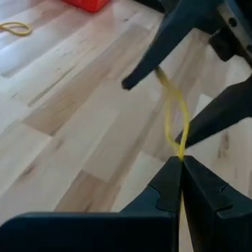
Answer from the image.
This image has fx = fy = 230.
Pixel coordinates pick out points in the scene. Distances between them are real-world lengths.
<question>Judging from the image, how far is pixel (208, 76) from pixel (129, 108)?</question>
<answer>approx 0.164m</answer>
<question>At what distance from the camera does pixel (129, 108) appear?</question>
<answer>Depth: 0.294m.</answer>
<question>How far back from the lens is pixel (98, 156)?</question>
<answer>I'd estimate 0.244m.</answer>
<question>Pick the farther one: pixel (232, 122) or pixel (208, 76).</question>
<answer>Pixel (208, 76).</answer>
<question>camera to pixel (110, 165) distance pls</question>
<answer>That's 0.239m.</answer>
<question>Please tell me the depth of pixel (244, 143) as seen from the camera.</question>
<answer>Somewhere near 0.286m.</answer>
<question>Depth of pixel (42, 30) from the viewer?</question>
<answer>Looks like 0.362m.</answer>
